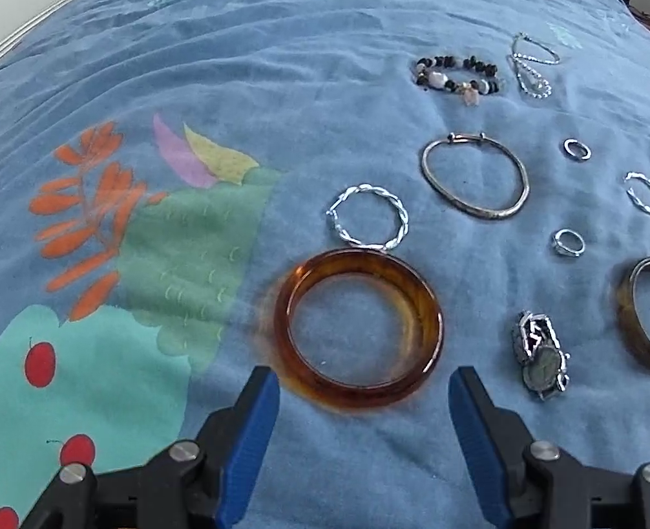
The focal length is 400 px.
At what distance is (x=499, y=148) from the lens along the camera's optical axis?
238mm

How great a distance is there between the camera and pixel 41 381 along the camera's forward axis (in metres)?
0.151

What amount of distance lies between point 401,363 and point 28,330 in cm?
19.1

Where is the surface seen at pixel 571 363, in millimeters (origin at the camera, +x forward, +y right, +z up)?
(159, 117, -48)

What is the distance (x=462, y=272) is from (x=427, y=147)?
0.090m

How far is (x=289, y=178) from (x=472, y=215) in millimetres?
103

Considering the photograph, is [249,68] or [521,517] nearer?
[521,517]

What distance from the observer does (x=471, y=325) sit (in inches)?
6.79

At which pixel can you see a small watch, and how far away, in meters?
(539, 365), 0.160 meters

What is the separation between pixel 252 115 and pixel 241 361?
0.525 ft

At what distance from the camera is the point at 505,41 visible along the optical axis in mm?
337

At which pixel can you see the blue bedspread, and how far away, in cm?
[305, 28], 31.3 cm

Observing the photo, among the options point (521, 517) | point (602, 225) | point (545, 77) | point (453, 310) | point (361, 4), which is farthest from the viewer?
point (361, 4)

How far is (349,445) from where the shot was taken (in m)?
0.143

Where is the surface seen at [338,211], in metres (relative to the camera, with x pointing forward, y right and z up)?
(0.204, 0.007, 0.027)

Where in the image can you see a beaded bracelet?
(455, 70)

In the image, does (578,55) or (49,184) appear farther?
(578,55)

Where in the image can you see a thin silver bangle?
(475, 184)

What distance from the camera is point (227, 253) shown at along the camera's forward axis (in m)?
0.190

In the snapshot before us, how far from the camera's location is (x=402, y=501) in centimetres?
13.0

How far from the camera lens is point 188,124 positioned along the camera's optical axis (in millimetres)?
239

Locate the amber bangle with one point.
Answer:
[359, 330]

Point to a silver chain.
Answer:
(526, 72)
